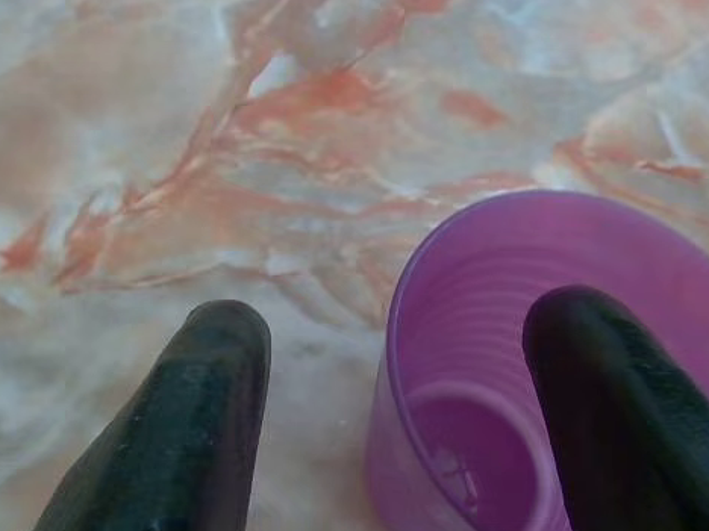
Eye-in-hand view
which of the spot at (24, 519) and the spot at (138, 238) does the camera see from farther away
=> spot at (138, 238)
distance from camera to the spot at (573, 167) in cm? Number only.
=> 24.7
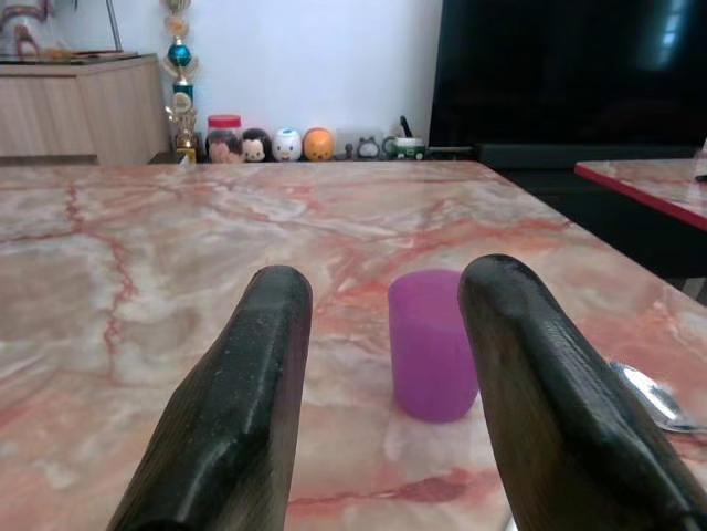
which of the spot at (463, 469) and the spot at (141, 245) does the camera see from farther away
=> spot at (141, 245)
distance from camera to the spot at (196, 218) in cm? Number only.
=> 61.3
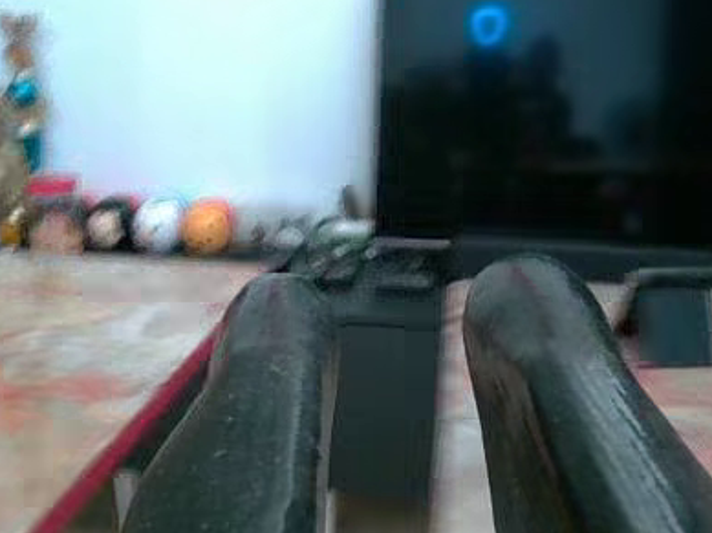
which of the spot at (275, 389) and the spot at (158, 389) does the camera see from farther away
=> spot at (158, 389)
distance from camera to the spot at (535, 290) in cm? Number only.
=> 9.2
